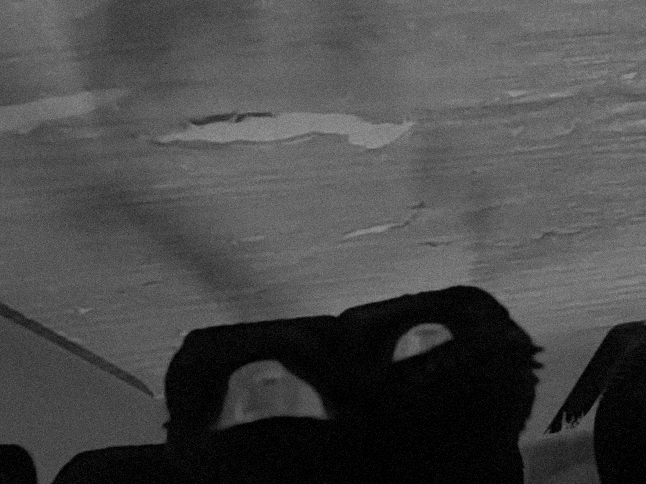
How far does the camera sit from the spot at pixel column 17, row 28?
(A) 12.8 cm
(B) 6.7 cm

(A)

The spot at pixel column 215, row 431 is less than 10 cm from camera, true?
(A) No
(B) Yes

(B)

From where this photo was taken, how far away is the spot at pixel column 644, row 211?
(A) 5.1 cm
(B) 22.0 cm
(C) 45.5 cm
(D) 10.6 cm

(B)

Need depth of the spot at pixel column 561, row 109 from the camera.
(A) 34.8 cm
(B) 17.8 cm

(B)

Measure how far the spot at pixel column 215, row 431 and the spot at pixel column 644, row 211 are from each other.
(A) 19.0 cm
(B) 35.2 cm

(A)

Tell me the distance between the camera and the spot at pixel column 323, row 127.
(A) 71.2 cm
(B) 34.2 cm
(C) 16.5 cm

(C)

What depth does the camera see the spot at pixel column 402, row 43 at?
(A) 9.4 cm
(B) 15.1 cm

(B)

